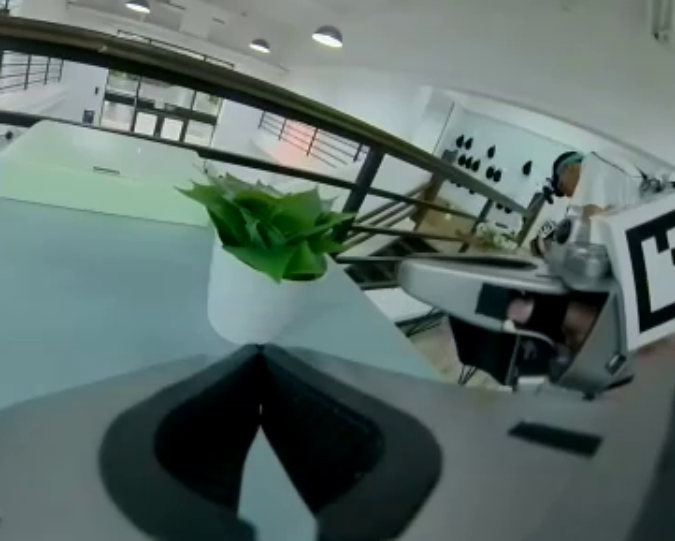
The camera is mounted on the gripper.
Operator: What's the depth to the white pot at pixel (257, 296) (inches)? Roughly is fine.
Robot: 10 in
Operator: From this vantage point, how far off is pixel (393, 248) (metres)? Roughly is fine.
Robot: 3.96 m
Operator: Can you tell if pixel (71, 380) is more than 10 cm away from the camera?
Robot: yes
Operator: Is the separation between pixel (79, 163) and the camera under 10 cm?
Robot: no
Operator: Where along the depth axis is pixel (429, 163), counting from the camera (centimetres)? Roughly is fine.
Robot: 124 cm
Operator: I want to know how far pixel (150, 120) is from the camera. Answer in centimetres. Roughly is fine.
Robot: 543 cm
